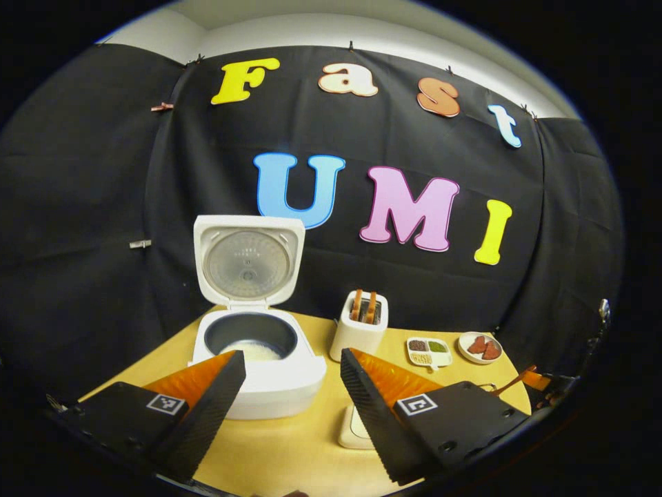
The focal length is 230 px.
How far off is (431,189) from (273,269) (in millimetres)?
602

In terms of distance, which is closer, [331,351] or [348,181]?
[331,351]

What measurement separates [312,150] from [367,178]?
22.2 cm

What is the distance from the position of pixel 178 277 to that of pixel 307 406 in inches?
31.65

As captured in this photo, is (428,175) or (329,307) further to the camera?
(329,307)

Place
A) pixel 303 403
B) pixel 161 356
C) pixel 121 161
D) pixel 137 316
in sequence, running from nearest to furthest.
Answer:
1. pixel 303 403
2. pixel 161 356
3. pixel 121 161
4. pixel 137 316

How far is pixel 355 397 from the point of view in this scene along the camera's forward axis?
104 mm

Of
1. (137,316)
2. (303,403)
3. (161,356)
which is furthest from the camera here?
(137,316)

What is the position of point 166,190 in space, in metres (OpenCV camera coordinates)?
(-0.659, -0.281, 0.692)

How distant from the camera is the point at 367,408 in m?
0.084

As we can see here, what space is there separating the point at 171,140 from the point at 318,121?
2.048ft

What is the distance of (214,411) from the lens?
0.227ft

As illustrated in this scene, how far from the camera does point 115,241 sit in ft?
1.782

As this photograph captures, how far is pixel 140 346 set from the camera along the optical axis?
2.096 feet

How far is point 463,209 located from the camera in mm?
695

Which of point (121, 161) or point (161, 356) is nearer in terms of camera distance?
point (161, 356)

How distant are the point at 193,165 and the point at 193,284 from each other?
569 millimetres

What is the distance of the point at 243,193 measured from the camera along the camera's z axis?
74.3 centimetres

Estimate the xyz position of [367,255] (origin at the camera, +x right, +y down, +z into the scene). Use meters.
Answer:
(0.127, 0.028, 0.762)

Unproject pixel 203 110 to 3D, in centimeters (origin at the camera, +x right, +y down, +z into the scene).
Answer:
(-49.8, -68.2, 64.7)

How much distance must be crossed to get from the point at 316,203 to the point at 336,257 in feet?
0.732

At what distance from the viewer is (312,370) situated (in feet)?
0.950

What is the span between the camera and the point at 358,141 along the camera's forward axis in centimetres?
68.5
